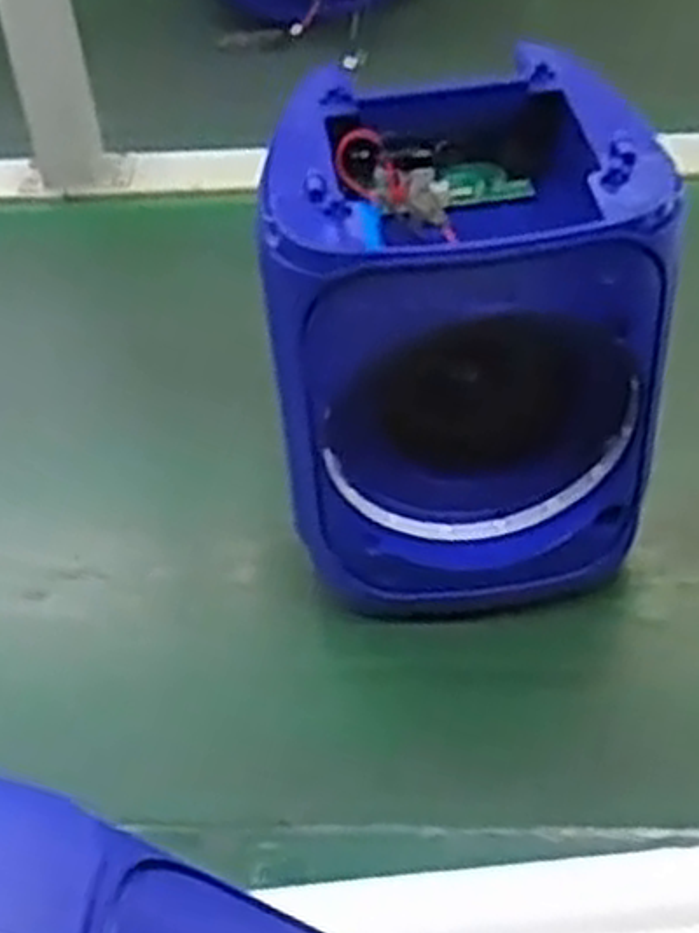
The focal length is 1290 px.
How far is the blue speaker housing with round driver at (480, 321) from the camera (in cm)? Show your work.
Edges: (520, 44), (520, 605)
Actual size: about 26.5 cm
Apparent size = 605 - 44 = 561 px
Depth = focal length * actual size / apparent size = 1290 * 26.5 / 561 = 60.9 cm
